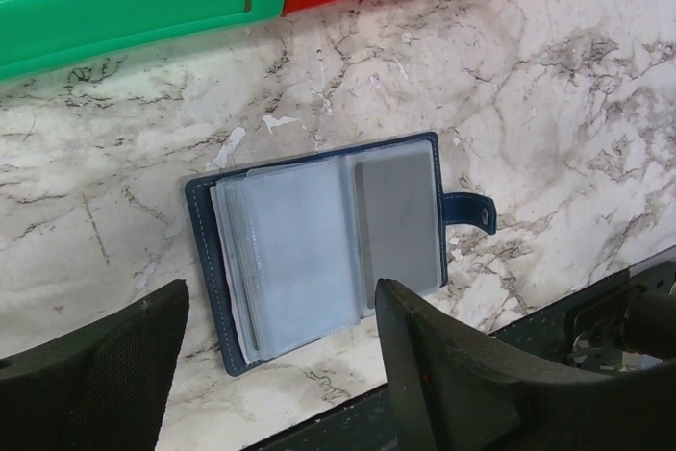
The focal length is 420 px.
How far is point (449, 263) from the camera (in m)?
0.290
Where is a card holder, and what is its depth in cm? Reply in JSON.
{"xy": [323, 245], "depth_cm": 22.2}
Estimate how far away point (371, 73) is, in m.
0.233
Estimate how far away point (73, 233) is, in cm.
17.6
